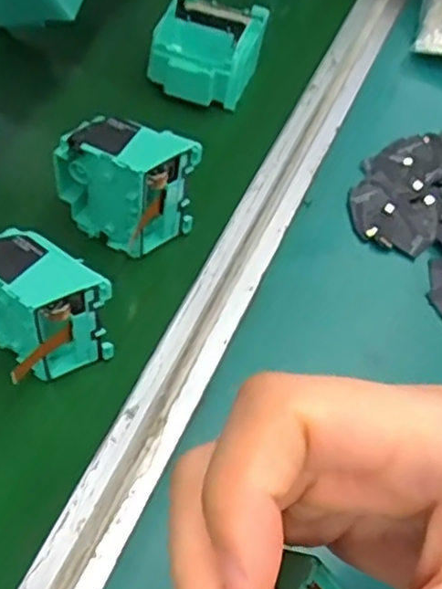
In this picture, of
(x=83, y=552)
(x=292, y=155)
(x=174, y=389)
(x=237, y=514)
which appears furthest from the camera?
(x=292, y=155)

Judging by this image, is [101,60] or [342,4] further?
[342,4]

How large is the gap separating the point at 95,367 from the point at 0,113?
0.247 meters

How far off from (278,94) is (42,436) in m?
0.374

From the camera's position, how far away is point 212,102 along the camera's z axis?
1.758 feet

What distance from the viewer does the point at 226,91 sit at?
0.529 m

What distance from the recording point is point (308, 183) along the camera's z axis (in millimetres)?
497

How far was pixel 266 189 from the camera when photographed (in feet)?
1.604

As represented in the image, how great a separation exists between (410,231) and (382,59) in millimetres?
192

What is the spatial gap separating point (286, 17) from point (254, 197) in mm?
247

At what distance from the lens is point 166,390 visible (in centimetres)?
38.1

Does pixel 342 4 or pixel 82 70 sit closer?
pixel 82 70

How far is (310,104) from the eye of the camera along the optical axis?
1.797 ft

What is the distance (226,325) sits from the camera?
41.7 centimetres

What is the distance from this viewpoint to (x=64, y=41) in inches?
23.08

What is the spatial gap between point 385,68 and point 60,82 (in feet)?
0.860

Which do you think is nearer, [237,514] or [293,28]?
[237,514]

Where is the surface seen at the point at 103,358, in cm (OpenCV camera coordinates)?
(-7.0, 3.9, 39.0)

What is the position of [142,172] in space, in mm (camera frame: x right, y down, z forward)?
(-45, -66, 390)

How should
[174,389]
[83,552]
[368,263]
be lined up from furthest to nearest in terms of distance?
[368,263] > [174,389] > [83,552]

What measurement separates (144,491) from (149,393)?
6.1 cm

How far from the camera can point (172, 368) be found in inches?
15.41

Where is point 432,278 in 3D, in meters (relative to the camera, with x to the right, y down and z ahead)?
(0.138, -0.007, 0.460)
